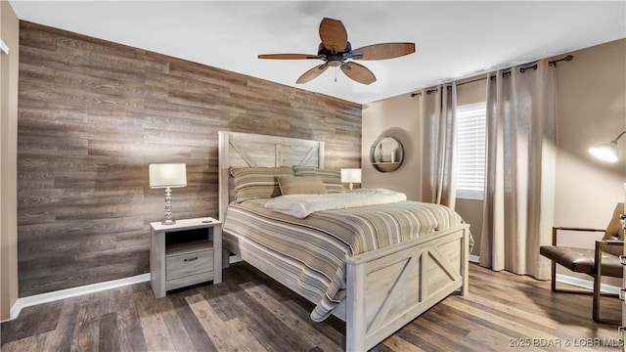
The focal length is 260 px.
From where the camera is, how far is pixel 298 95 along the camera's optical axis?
4.32 m

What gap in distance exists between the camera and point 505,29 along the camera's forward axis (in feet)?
8.08

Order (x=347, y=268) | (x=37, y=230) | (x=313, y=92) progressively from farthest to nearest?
(x=313, y=92), (x=37, y=230), (x=347, y=268)

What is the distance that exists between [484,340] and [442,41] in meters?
2.70

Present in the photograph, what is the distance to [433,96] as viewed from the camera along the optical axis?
4.02 metres

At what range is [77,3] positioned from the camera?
215 centimetres

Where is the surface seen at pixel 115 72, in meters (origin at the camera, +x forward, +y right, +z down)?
(2.78, -2.08, -1.09)

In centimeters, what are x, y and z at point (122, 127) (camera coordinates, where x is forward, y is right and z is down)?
(281, -203, -52)

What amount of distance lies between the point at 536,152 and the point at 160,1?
13.4ft

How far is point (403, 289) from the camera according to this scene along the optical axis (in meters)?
2.02

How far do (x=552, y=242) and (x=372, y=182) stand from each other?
2733 millimetres

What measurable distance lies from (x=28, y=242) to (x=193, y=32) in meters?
2.47

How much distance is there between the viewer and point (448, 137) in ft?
12.6

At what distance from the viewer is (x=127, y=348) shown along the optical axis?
181 cm

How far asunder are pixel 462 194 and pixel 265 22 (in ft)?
11.2

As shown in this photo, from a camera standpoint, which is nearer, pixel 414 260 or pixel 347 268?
pixel 347 268

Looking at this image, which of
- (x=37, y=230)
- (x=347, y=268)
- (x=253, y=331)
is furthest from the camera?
(x=37, y=230)

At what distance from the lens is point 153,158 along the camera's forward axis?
2986mm

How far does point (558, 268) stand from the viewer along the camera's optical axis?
3.02 meters

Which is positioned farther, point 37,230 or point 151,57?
point 151,57

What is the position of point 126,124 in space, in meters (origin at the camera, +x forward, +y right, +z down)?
(2.83, -2.00, -0.55)

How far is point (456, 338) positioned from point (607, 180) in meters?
2.41

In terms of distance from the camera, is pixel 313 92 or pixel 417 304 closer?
pixel 417 304
